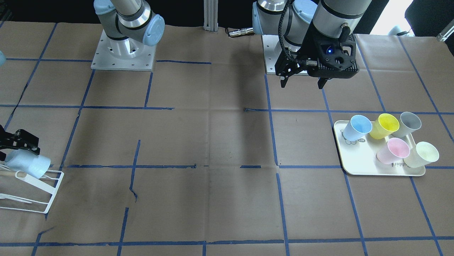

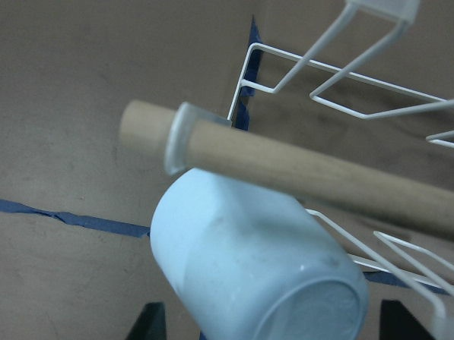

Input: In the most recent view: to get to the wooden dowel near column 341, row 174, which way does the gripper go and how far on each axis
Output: 1 cm to the right; 7 cm up; 6 cm back
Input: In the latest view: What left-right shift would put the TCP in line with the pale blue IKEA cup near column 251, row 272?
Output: 1 cm to the left
